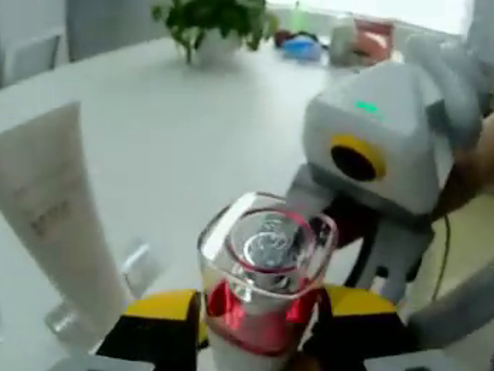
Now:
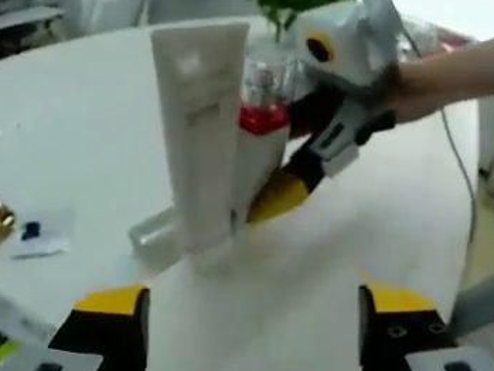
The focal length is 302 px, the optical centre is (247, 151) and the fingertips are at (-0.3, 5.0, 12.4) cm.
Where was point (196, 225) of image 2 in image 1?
[93, 314]
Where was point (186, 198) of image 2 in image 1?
[71, 294]
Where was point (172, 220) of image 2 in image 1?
[73, 309]
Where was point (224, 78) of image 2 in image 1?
[66, 171]
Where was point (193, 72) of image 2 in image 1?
[27, 176]
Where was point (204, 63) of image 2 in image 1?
[38, 162]
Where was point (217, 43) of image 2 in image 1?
[46, 136]
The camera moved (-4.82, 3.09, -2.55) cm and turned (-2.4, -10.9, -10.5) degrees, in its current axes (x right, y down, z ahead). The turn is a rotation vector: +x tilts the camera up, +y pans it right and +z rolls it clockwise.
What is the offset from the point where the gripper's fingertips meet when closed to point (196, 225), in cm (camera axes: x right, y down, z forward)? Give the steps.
In image 1: (93, 314)
Lens distortion: too large to triangulate
Depth by eye: about 20.3 cm
Right of the camera: about -3.6 cm
Down from the camera: about 5.1 cm
From the fingertips = (right, down, depth) - fingertips = (-3.6, 5.1, 20.3) - (-0.3, 5.0, 12.4) = (-3.3, 0.1, 7.9) cm
Is that point where the fingertips would close? no
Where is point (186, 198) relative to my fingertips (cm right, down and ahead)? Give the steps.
In image 1: (71, 294)
Lens distortion: too large to triangulate
Depth by eye: about 18.7 cm
Right of the camera: about -3.9 cm
Down from the camera: about 3.0 cm
From the fingertips = (right, down, depth) - fingertips = (-3.9, 3.0, 18.7) - (-0.3, 5.0, 12.4) = (-3.6, -2.0, 6.3) cm
Is that point where the fingertips would close? no
